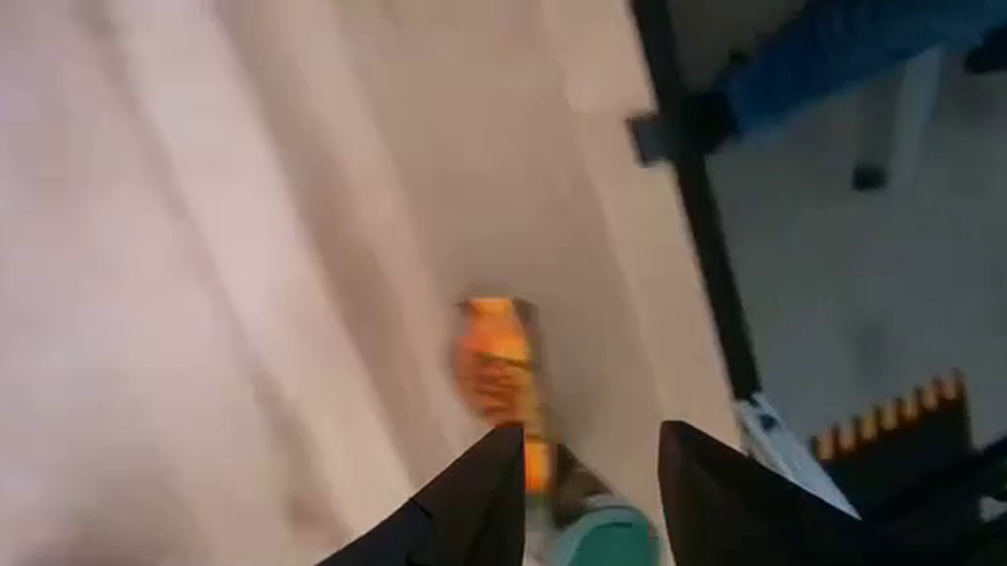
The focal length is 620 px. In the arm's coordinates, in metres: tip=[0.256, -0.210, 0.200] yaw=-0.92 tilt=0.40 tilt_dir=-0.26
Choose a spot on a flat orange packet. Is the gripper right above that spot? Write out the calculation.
Flat orange packet: pixel (497, 364)
Spot straight below the gripper: (421, 348)
Error right in the image ~ 0.022 m
Error up in the image ~ -0.001 m
Image right, in the arm's axes = (cos(yaw), sin(yaw)) = (cos(-0.92), sin(-0.92)) = (0.606, -0.796)
Image up, in the arm's axes = (-sin(yaw), cos(yaw)) = (0.796, 0.606)
Move = error right * image right + error up * image up = 0.022 * (0.606, -0.796) + (-0.001) * (0.796, 0.606) = (0.013, -0.018) m
Goal = tip + move = (0.256, -0.210) + (0.013, -0.018) = (0.269, -0.228) m
Length of the move = sqrt(0.013**2 + (-0.018)**2) = 0.022 m
Lined up (within 0.02 m)? 0.022 >= 0.02, so no
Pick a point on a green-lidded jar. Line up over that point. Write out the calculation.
Green-lidded jar: pixel (602, 557)
Spot straight below the gripper: (421, 348)
Error right in the image ~ 0.048 m
Error up in the image ~ -0.067 m
Image right, in the arm's axes = (cos(yaw), sin(yaw)) = (cos(-0.92), sin(-0.92)) = (0.606, -0.796)
Image up, in the arm's axes = (-sin(yaw), cos(yaw)) = (0.796, 0.606)
Move = error right * image right + error up * image up = 0.048 * (0.606, -0.796) + (-0.067) * (0.796, 0.606) = (-0.024, -0.079) m
Goal = tip + move = (0.256, -0.210) + (-0.024, -0.079) = (0.232, -0.289) m
Length of the move = sqrt((-0.024)**2 + (-0.079)**2) = 0.083 m
Lined up before the move (within 0.02 m)? 0.083 >= 0.02, so no
